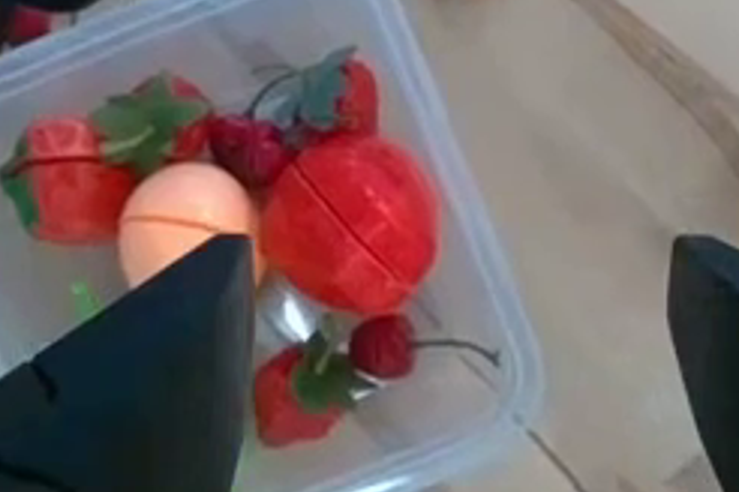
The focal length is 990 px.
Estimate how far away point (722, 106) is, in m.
0.362
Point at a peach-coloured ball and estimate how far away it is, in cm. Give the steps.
Pixel: (184, 217)
Endpoints: (116, 237), (248, 195)
Span in the image = √((248 − 116)² + (237 − 195)²) = 139 px
Physical span ≈ 4.4 cm
Distance from the camera = focal length × physical span / span in the image = 990 × 4.4 / 139 = 31.3 cm
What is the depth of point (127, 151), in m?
0.332
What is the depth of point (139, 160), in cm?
33.4
